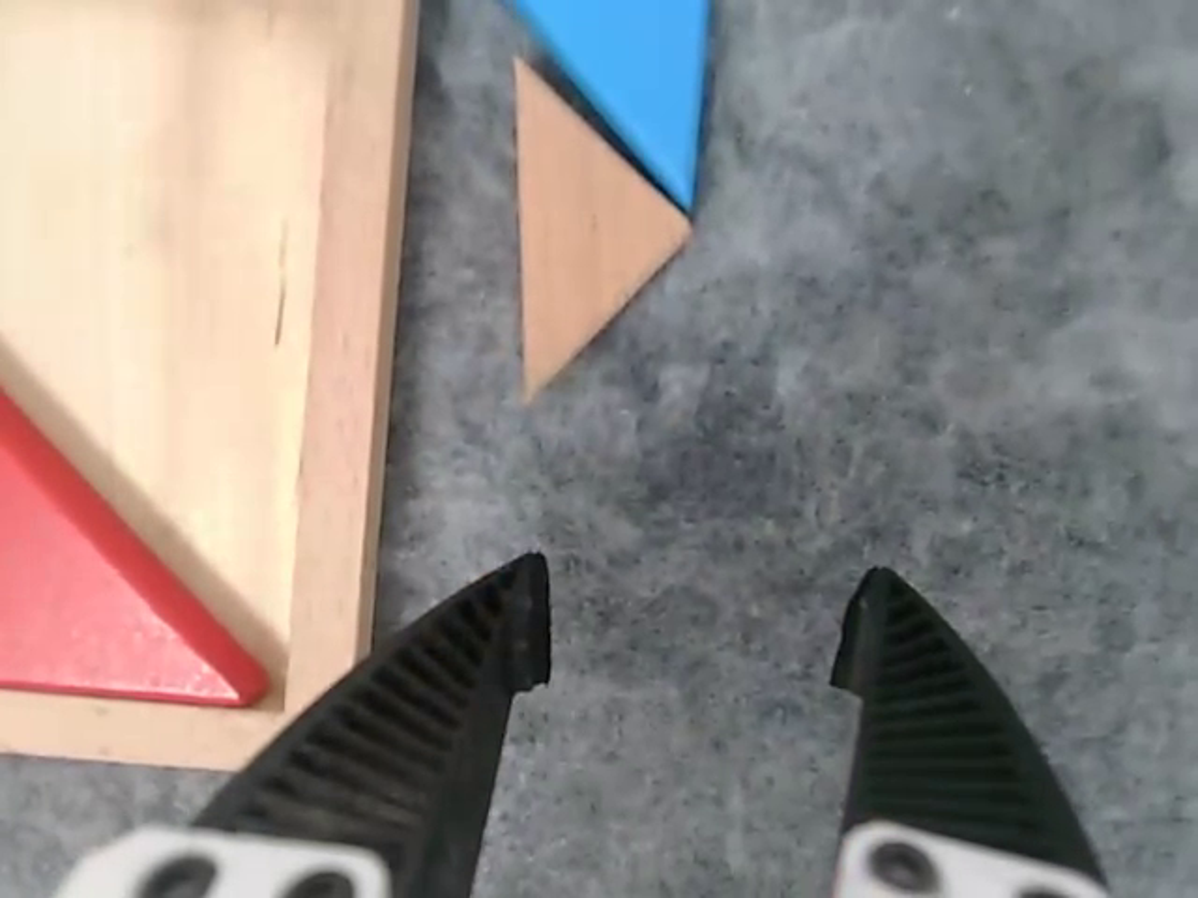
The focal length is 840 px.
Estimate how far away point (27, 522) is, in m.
0.120
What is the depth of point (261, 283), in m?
0.125
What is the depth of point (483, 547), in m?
0.133
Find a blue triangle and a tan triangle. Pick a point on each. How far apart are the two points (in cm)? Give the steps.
Blue triangle: at (635, 66), depth: about 11.8 cm
Tan triangle: at (581, 244), depth: about 12.0 cm
Gap across the image: about 2.6 cm
Depth gap = 12.0 - 11.8 = 0.2 cm
Straight-line distance = sqrt(gap across the image^2 + depth gap^2) = sqrt(2.6^2 + 0.2^2) = 2.6 cm
